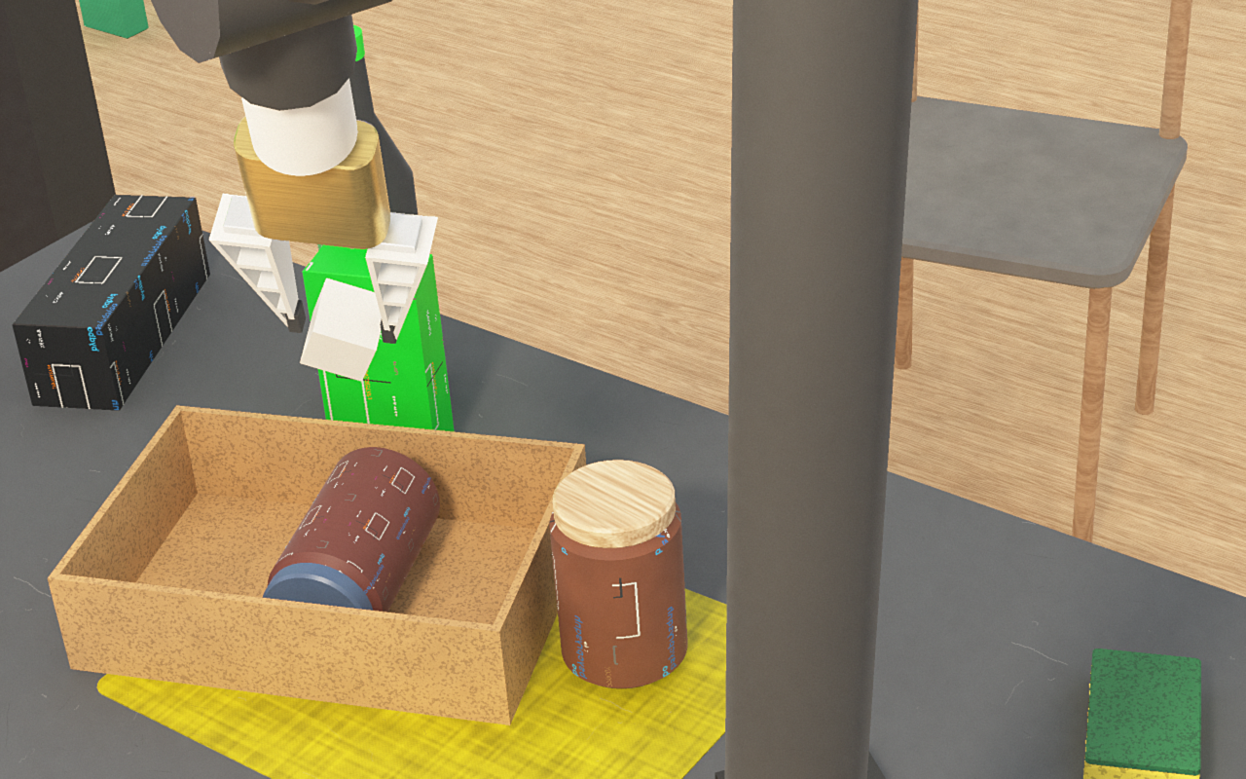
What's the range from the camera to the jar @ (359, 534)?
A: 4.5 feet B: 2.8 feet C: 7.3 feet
A: 4.5 feet

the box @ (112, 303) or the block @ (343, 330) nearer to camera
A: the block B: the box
A: the block

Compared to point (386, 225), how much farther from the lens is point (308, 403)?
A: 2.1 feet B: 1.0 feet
A: 2.1 feet

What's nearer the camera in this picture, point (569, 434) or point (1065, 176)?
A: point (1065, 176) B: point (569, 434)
B: point (569, 434)

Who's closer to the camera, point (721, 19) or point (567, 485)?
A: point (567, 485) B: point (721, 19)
A: point (567, 485)

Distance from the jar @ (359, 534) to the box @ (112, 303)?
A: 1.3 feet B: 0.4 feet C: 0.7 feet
A: 1.3 feet

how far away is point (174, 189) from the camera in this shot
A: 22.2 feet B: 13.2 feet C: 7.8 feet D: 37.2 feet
B: 13.2 feet

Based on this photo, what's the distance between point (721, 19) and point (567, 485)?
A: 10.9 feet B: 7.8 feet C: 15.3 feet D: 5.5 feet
A: 10.9 feet

